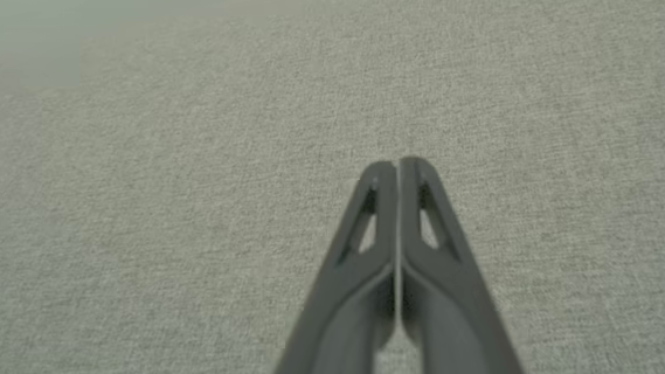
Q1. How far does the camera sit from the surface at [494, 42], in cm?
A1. Approximately 28.2 centimetres.

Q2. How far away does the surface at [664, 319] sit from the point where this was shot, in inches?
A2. 6.6 inches from the camera.

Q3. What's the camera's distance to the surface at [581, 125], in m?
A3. About 0.224 metres from the camera.

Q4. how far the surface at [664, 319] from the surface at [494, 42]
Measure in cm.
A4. 16.2 centimetres or so.

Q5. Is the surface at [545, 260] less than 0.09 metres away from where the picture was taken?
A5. Nope

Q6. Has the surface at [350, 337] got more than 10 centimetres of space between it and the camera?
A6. Nope

